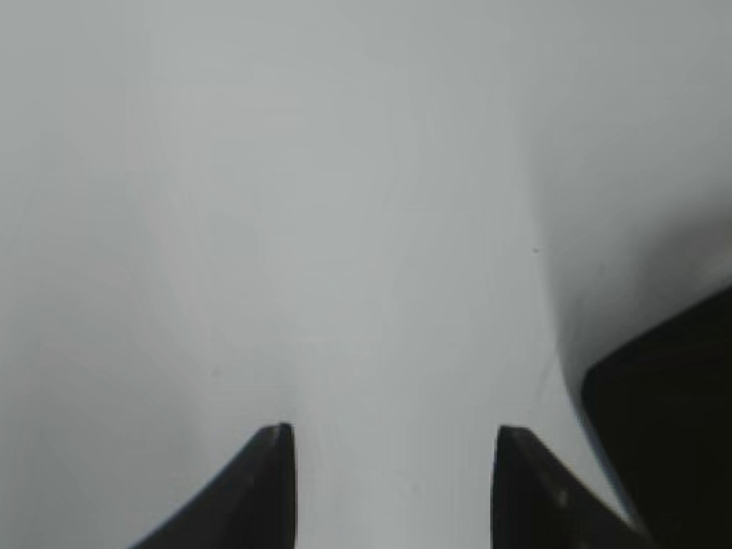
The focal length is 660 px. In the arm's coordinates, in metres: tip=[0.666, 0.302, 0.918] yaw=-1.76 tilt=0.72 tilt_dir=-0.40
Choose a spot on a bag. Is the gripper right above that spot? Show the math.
Bag: at (711, 429)
Where the gripper would land: (325, 500)
Error right in the image ≈ 0.137 m
Error up in the image ≈ 0.026 m
Image right, in the arm's axes = (cos(yaw), sin(yaw)) = (cos(-1.76), sin(-1.76)) = (-0.188, -0.982)
Image up, in the arm's axes = (-sin(yaw), cos(yaw)) = (0.982, -0.188)
Move = error right * image right + error up * image up = 0.137 * (-0.188, -0.982) + 0.026 * (0.982, -0.188) = (0.000, -0.139) m
Goal = tip + move = (0.666, 0.302) + (0.000, -0.139) = (0.666, 0.163) m
Distance to move = sqrt(0.000^2 + (-0.139)^2) = 0.139 m
Lined up (within 0.02 m)? 0.139 >= 0.02, so no
